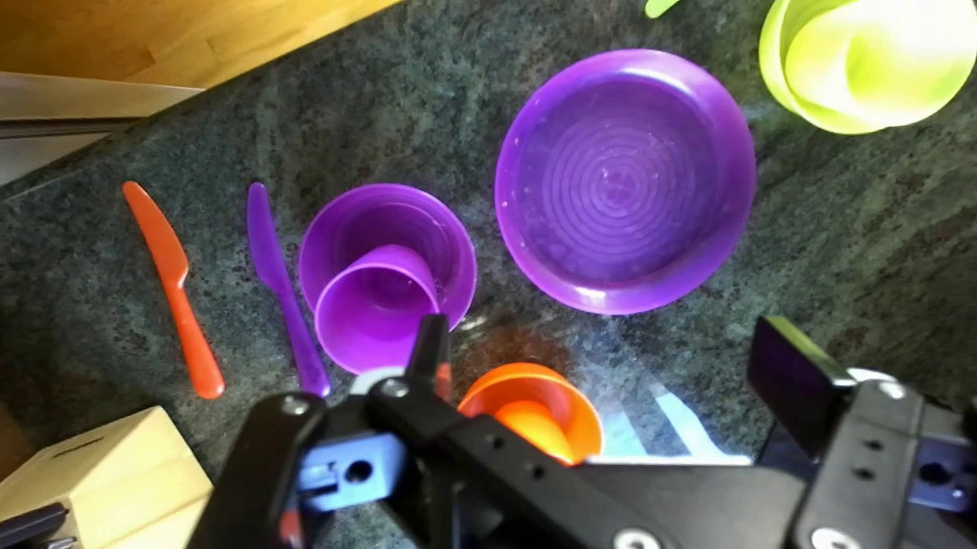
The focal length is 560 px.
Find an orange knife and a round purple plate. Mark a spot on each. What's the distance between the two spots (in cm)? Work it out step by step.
Orange knife: at (173, 263), depth: about 41.5 cm
Round purple plate: at (622, 182), depth: about 41.2 cm
Offset in the image plane: about 33.7 cm
Depth offset = 41.5 - 41.2 = 0.3 cm
Straight-line distance = sqrt(offset in the image plane^2 + depth offset^2) = sqrt(33.7^2 + 0.3^2) = 33.7 cm
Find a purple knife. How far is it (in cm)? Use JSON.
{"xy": [270, 263], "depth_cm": 41.7}
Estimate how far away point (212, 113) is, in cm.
38.8
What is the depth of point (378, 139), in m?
0.399
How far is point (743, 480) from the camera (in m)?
0.091
